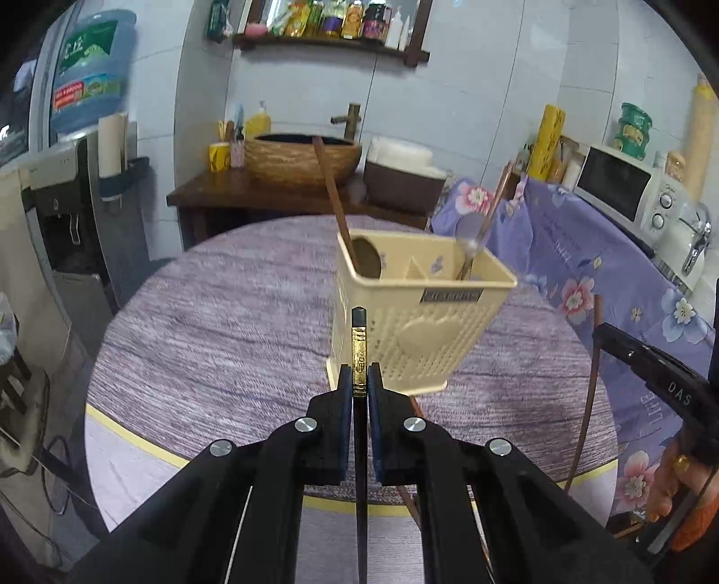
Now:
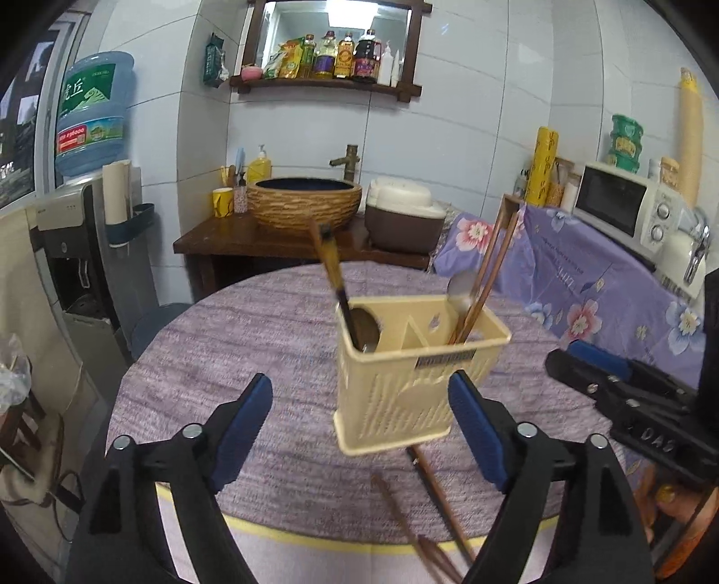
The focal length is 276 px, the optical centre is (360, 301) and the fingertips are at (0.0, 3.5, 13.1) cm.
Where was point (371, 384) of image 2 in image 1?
[373, 316]
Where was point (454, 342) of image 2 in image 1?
[462, 280]
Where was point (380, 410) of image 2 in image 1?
[379, 350]
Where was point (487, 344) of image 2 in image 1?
[495, 285]
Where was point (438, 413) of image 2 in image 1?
[437, 363]
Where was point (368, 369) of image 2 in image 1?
[371, 295]
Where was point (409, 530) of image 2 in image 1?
[404, 490]
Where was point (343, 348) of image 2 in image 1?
[345, 274]
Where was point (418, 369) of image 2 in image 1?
[422, 305]
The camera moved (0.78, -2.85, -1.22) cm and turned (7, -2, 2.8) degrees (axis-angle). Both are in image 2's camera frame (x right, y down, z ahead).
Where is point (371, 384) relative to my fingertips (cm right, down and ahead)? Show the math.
Same point in image 1: (373, 316)
Lens distortion: too large to triangulate
Estimated depth ≈ 19.7 cm
Right of the camera ≈ 0.9 cm
Down from the camera ≈ 6.1 cm
Offset = (right, down, depth) − fingertips = (0.9, 6.1, 19.7) − (0.0, 3.5, 13.1) = (0.9, 2.6, 6.6) cm
If I closed now, would that point be between the fingertips? no
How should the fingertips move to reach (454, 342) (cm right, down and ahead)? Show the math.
Same point in image 1: (462, 280)
Lens distortion: too large to triangulate
Estimated depth ≈ 26.2 cm
Right of the camera ≈ 9.4 cm
Down from the camera ≈ 4.1 cm
Offset = (right, down, depth) − fingertips = (9.4, 4.1, 26.2) − (0.0, 3.5, 13.1) = (9.4, 0.6, 13.1) cm
If I closed now, would that point be between the fingertips? no
